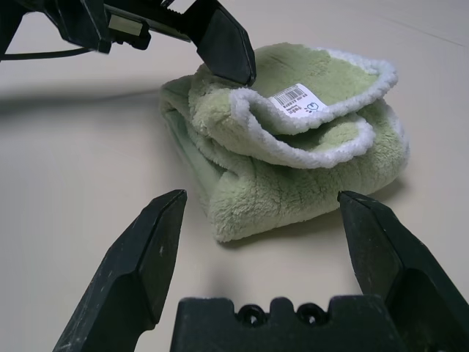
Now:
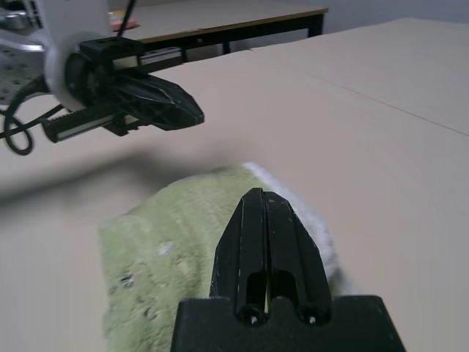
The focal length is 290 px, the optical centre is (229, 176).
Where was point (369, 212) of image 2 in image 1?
[401, 104]
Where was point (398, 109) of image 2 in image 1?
[441, 38]
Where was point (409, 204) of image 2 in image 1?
[438, 102]
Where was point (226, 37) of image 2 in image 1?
out of view
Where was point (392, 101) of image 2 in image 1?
[436, 31]
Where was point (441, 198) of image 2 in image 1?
out of view
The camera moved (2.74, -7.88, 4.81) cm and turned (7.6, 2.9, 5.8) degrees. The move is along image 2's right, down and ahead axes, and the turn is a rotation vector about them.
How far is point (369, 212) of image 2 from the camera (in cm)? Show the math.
In image 1: (401, 104)
Lens distortion: small
Without the rotation = (401, 104) rotated by (-7.6, -2.9, -5.8) degrees = (372, 130)
Shift in y = 130 - 212 = -82 px
Pixels from centre = 130 - 176 = -46 px
Depth = (focal length * move down - pixels from centre * move ahead) / shift = (290 * (-7.88) - (-46) * 4.81) / (-82) = (-2285.2 - (-221.26)) / (-82) = -2063.94 / (-82) = 25.2 cm
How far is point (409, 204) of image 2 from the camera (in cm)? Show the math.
In image 1: (438, 102)
Lens distortion: small
Without the rotation = (438, 102) rotated by (-7.6, -2.9, -5.8) degrees = (405, 125)
Shift in y = 125 - 204 = -79 px
Pixels from centre = 125 - 176 = -51 px
Depth = (focal length * move down - pixels from centre * move ahead) / shift = (290 * (-7.88) - (-51) * 4.81) / (-79) = (-2285.2 - (-245.31)) / (-79) = -2039.89 / (-79) = 25.8 cm
